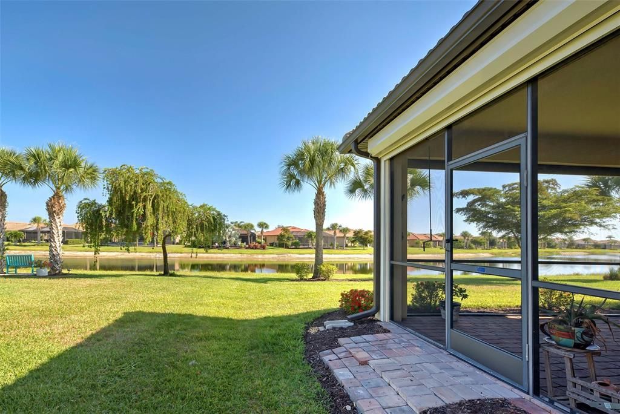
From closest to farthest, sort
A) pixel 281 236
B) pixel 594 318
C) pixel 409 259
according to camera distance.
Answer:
pixel 594 318
pixel 409 259
pixel 281 236

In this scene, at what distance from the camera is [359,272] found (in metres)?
19.3

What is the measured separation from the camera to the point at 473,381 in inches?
109

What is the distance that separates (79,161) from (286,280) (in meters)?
8.94

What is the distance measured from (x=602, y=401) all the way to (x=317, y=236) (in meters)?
11.5

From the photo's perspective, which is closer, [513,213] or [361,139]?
[513,213]

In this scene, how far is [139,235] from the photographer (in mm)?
12508

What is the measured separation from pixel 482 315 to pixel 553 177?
1448 mm

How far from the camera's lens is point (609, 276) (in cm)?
293

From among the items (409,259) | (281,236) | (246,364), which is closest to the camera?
(246,364)

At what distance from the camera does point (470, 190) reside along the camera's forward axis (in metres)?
3.43

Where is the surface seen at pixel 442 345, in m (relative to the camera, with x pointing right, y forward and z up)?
(1.48, 3.71, -1.54)

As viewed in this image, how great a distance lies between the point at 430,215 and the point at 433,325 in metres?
1.34

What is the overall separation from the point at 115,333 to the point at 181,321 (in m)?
1.05

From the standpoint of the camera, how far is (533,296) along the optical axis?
2484 mm

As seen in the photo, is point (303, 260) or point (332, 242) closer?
point (303, 260)

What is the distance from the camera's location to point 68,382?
3266 mm

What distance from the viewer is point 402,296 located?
192 inches

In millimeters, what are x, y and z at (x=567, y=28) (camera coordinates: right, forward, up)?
(1553, 2014, 1078)

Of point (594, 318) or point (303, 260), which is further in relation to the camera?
point (303, 260)

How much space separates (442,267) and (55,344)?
198 inches

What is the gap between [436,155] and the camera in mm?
4105

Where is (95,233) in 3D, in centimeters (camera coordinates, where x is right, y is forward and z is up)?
(-788, 1227, -97)
